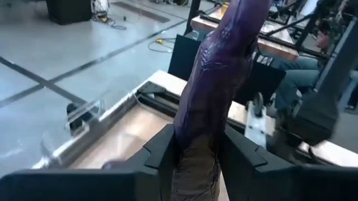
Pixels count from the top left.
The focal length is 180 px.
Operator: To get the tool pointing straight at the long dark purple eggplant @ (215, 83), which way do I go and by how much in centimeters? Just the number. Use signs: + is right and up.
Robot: (0.5, 3.6)
